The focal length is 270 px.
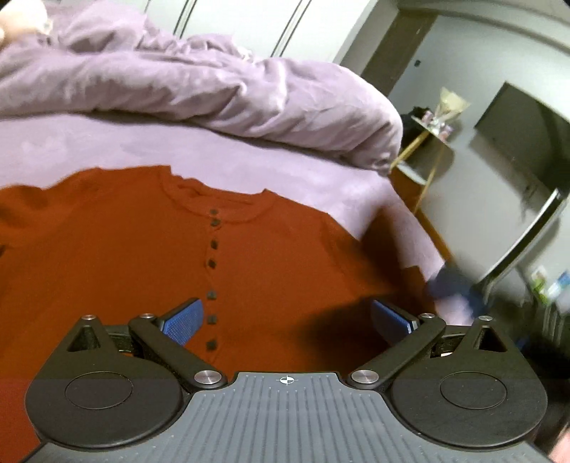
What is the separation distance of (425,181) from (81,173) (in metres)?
2.410

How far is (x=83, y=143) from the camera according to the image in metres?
0.349

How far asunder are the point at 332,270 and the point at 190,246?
0.638ft

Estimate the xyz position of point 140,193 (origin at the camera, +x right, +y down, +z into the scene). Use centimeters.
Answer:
(-19.2, -5.6, 31.6)

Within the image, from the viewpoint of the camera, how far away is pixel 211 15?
4.721 ft

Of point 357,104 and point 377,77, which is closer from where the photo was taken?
point 357,104

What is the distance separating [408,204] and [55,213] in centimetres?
257.1

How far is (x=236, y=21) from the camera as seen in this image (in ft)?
4.975

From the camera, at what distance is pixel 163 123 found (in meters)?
0.500

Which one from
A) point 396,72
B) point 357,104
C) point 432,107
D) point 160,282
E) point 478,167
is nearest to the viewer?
point 160,282

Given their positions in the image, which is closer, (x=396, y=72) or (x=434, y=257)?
(x=434, y=257)

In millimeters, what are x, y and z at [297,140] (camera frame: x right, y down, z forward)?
(31, -236, 636)

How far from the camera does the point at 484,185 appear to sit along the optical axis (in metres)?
1.601

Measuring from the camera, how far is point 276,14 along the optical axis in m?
1.517

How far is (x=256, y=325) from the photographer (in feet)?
0.840

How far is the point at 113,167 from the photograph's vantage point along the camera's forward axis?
13.48 inches

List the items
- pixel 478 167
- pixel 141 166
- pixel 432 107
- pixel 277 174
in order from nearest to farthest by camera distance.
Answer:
pixel 141 166
pixel 277 174
pixel 478 167
pixel 432 107

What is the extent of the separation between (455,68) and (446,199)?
1.406 meters

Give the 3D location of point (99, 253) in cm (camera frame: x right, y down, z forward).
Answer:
(-19.3, 1.8, 22.9)

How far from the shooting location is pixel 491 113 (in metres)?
1.457

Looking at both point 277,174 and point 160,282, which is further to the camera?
point 277,174

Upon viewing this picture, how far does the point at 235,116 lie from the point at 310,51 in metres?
1.763

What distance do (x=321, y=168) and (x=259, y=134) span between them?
0.169m
